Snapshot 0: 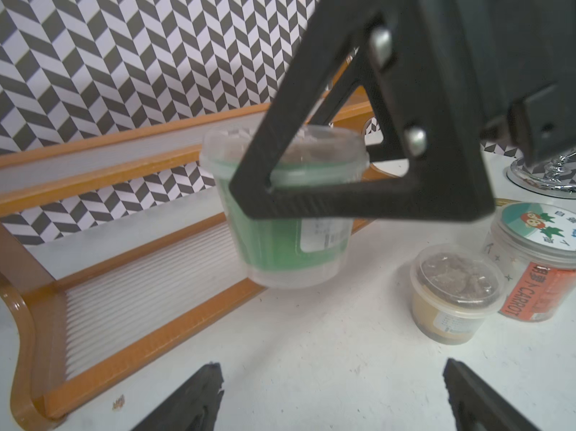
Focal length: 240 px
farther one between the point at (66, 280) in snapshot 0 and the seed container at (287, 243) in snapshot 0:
the point at (66, 280) in snapshot 0
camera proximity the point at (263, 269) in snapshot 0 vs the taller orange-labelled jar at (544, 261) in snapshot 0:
the point at (263, 269) in snapshot 0
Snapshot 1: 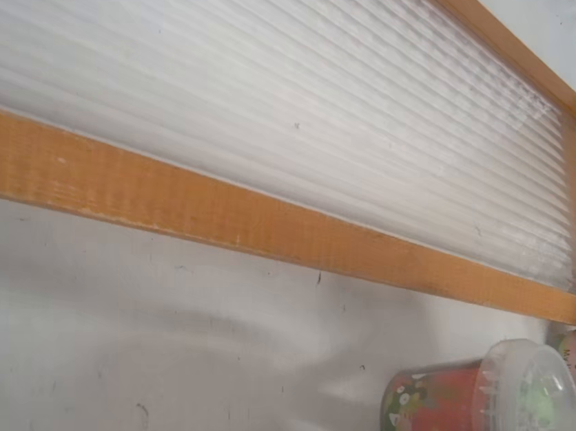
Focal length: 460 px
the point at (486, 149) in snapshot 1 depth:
0.349 meters
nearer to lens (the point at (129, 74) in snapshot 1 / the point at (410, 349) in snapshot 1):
the point at (129, 74) in snapshot 1
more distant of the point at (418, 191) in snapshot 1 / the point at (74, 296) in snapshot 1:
the point at (418, 191) in snapshot 1
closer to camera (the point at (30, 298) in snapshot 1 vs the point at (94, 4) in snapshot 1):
the point at (30, 298) in snapshot 1
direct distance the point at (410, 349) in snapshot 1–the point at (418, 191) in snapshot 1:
0.087 meters
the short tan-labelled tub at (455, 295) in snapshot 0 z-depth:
0.184 meters
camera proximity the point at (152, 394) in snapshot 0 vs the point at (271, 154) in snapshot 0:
the point at (271, 154) in snapshot 0
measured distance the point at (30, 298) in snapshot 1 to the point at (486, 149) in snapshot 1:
0.310 meters
